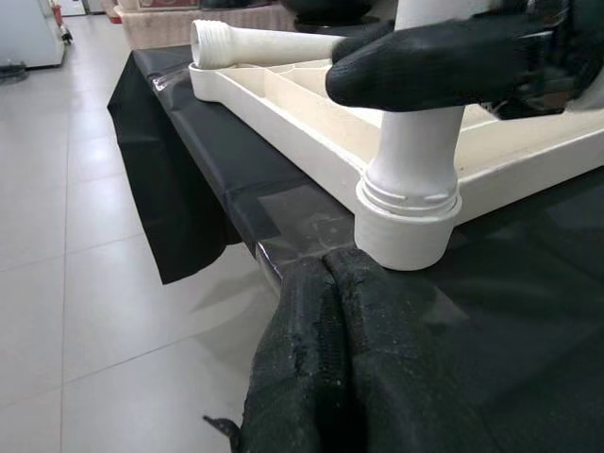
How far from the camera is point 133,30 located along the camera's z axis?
3.148ft

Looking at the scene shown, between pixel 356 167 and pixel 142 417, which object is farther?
pixel 142 417

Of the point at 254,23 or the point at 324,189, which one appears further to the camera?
the point at 254,23

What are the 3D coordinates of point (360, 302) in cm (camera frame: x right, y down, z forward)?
(1.0, 1.4, 7.0)

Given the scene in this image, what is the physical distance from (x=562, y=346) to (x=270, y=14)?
1159mm

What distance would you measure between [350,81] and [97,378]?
913 mm

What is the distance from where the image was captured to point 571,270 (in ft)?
0.635

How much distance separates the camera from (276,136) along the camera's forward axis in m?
0.297

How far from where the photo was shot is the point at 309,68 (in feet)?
1.305

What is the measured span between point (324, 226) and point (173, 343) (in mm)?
765

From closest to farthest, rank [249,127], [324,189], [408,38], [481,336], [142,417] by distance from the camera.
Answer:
1. [408,38]
2. [481,336]
3. [324,189]
4. [249,127]
5. [142,417]

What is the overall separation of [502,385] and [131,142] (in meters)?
0.677

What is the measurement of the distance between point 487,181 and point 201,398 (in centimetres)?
76.3

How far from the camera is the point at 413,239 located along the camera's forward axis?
17.7cm

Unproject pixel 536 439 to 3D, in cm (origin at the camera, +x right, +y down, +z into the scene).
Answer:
(7.8, 7.2, 13.0)

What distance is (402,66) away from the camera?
113mm

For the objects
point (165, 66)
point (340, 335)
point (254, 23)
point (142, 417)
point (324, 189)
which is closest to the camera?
point (340, 335)

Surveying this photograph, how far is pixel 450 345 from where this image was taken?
159mm

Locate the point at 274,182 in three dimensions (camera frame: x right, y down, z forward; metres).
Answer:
(-0.022, -0.030, 0.272)

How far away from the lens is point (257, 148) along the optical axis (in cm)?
31.6

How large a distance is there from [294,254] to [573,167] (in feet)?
0.603

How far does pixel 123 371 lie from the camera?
0.829 m

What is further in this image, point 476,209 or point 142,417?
point 142,417
